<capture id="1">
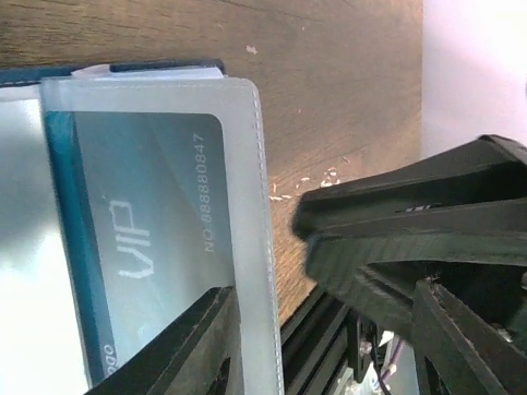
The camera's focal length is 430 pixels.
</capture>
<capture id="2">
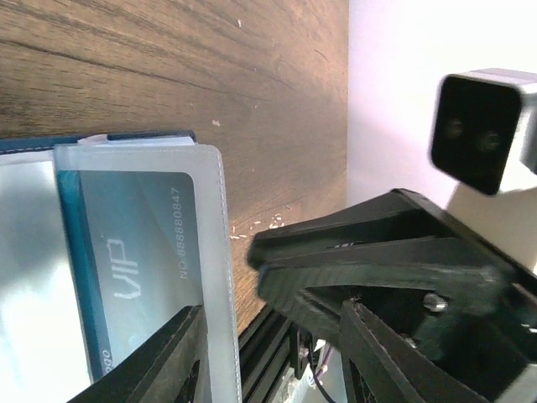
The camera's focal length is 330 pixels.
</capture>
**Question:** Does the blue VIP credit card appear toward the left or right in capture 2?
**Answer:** left

